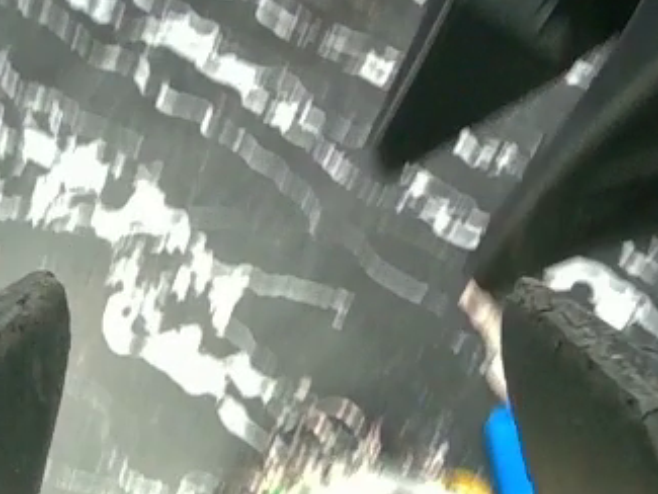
Find the distance between the surface at (x=15, y=7) and the camera.
1) 262 mm 2) 168 mm 3) 639 mm 4) 410 mm

4

Can you tell how far the surface at (x=652, y=187) is from the camera?
1) 200 mm 2) 388 mm 3) 53 mm 4) 103 mm

1

Which is the more faraway one, the surface at (x=608, y=233) or the surface at (x=185, y=343)?
1) the surface at (x=608, y=233) 2) the surface at (x=185, y=343)

2

Report the point-to-point distance between the surface at (x=486, y=365) and the surface at (x=608, y=233).
1) 672 mm 2) 64 mm 3) 307 mm 4) 140 mm

4

What's the distance to the surface at (x=486, y=365) from the camera position?
1) 3201 mm 2) 1507 mm 3) 334 mm 4) 710 mm

3

How far away does the surface at (x=142, y=458) sit from the point where this was shot?
1) 278 mm 2) 110 mm 3) 175 mm

1

